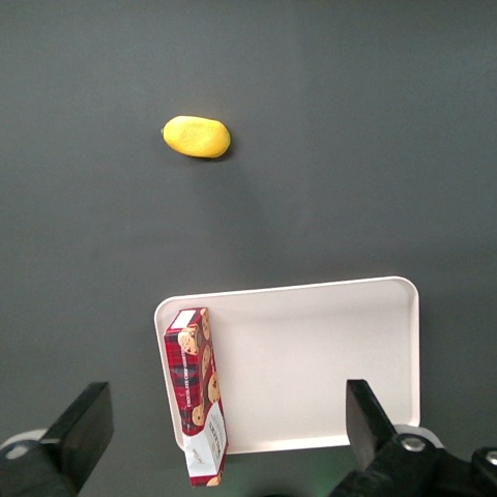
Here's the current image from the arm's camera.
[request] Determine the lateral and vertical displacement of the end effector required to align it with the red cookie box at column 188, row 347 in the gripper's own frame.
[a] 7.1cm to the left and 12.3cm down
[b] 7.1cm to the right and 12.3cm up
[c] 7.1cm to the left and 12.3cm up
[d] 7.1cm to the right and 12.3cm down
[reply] a
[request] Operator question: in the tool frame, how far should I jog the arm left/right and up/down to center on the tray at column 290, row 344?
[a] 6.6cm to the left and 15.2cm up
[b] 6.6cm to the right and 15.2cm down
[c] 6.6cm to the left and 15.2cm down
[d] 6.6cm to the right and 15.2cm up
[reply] b
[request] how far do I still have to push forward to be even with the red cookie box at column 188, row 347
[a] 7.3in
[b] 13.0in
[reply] b
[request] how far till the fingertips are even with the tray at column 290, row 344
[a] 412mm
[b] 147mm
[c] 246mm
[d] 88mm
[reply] a
